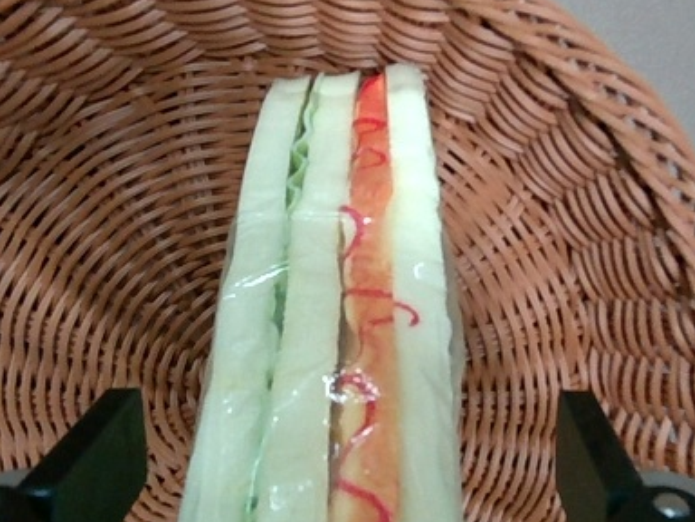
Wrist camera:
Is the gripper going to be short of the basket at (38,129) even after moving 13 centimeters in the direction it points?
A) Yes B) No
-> B)
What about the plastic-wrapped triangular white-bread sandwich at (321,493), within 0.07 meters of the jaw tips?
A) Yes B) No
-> A)
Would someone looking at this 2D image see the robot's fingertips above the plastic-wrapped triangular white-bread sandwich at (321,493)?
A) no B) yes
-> B)
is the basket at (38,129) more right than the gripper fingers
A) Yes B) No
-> B)
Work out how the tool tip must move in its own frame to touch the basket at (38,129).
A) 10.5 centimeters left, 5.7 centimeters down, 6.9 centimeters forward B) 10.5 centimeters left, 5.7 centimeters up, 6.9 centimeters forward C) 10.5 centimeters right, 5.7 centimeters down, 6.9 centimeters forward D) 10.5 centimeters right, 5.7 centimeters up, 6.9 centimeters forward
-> B)
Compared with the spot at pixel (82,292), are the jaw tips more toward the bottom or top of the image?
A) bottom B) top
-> A)
